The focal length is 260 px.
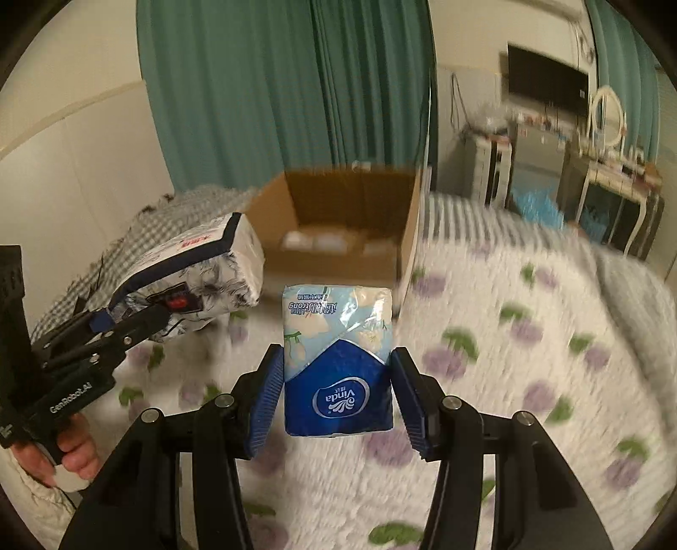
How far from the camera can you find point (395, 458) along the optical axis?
0.532ft

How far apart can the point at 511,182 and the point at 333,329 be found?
1.602 metres

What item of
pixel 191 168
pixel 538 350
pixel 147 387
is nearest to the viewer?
pixel 538 350

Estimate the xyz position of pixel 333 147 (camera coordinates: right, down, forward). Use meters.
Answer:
(-0.030, -0.954, 1.681)

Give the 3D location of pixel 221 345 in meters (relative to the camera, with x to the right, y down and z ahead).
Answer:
(-0.136, 0.074, 0.275)

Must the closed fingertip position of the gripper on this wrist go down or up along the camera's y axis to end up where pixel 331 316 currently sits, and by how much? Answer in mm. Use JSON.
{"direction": "up", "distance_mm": 22}

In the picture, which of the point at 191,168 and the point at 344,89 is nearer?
the point at 191,168

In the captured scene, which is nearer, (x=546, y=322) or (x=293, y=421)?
(x=293, y=421)

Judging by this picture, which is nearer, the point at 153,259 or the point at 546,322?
the point at 153,259

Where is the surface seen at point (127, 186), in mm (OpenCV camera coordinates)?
(-583, -263, 506)

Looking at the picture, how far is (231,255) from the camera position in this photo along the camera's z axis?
156 mm

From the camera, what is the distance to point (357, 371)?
103 millimetres

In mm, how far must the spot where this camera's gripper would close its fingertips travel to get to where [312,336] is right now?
29

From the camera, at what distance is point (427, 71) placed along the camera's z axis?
120.8 cm

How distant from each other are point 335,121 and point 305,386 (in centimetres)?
184.1

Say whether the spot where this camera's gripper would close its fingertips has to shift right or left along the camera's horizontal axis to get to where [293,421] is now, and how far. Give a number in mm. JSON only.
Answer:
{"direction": "left", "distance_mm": 20}

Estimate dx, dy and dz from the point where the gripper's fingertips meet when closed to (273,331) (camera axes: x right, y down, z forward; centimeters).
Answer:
(-7.4, 1.9, 15.6)

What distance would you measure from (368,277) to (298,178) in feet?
0.685

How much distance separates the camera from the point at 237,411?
0.069m

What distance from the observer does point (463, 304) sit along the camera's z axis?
26.0 centimetres

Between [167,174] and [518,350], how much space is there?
927 millimetres

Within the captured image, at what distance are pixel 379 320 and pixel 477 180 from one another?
1542 mm

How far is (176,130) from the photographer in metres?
0.657

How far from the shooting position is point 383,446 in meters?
0.171

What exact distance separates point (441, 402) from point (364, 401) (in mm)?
38

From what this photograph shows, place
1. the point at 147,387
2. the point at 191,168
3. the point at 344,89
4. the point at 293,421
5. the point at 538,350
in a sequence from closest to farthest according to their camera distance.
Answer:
the point at 293,421 < the point at 538,350 < the point at 147,387 < the point at 191,168 < the point at 344,89

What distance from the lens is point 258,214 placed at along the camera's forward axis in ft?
1.021
